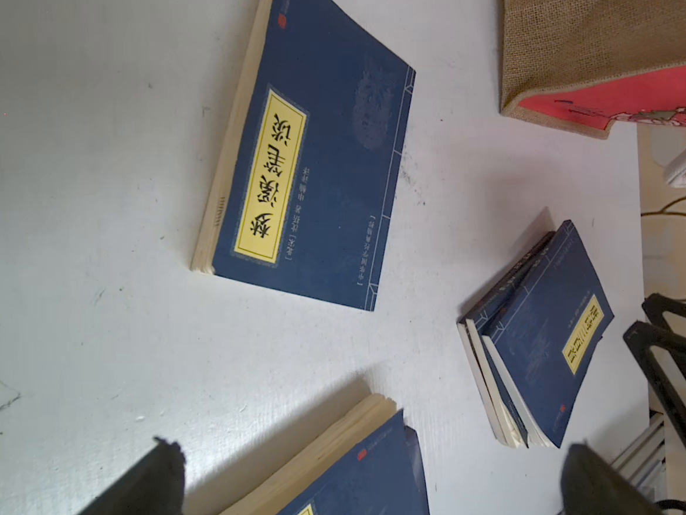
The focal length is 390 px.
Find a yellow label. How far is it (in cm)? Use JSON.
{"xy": [283, 122], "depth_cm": 23.9}
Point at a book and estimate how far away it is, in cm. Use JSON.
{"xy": [295, 224], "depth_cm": 24.6}
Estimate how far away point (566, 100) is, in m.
0.378
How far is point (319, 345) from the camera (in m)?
0.270
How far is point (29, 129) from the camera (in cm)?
18.1
